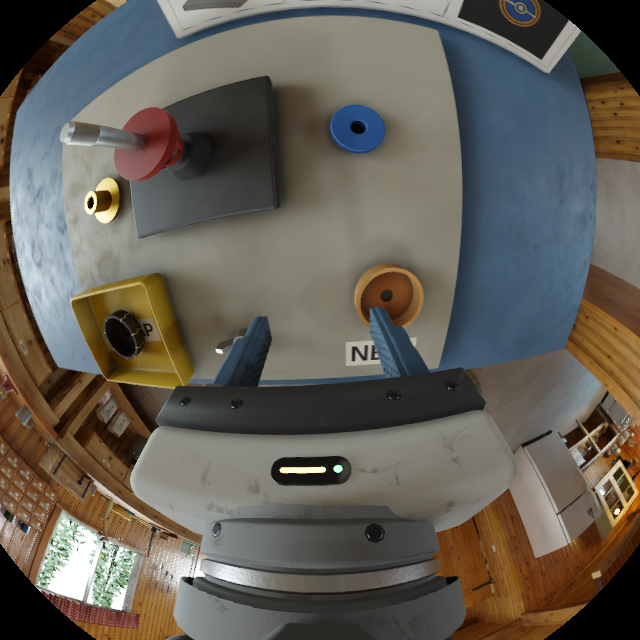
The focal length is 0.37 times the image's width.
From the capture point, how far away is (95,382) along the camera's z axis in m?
1.200

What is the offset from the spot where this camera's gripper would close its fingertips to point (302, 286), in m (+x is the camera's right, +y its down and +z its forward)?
(-0.014, -0.031, 0.029)

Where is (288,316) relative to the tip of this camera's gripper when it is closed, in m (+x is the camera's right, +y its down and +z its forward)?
(-0.027, -0.006, 0.041)

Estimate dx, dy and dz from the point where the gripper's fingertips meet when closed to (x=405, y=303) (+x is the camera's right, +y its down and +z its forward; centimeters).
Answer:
(7.4, -1.7, 3.0)

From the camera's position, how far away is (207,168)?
5.16 inches

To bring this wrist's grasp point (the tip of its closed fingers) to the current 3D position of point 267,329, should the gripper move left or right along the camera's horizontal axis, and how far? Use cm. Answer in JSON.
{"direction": "left", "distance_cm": 3.5}

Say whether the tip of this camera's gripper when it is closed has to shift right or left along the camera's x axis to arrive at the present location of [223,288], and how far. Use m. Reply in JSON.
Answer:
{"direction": "left", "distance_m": 0.084}

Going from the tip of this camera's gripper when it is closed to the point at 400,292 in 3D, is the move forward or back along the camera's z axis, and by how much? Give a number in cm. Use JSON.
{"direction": "forward", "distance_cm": 2.6}

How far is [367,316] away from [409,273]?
2.08 inches

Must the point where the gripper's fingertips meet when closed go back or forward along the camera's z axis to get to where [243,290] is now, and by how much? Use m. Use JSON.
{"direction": "forward", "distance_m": 0.030}

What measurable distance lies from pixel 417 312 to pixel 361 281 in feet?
0.177

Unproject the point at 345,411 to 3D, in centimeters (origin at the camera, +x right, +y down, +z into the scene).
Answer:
(0.7, 2.7, 6.5)

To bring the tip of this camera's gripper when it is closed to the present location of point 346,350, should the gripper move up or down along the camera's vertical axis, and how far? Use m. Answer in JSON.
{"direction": "down", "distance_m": 0.026}

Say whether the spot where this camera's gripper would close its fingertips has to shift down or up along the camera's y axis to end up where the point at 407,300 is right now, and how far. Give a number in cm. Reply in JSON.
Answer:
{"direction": "up", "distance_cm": 2.0}

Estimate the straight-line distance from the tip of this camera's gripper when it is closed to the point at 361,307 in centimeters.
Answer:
5.0

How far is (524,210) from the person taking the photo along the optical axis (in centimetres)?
16.0

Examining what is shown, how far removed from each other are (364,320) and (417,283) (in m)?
0.052

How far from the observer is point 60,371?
3.035ft

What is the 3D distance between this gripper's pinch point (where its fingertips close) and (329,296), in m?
0.041

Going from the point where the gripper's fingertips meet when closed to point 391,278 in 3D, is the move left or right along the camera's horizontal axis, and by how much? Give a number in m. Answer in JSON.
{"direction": "right", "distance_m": 0.059}
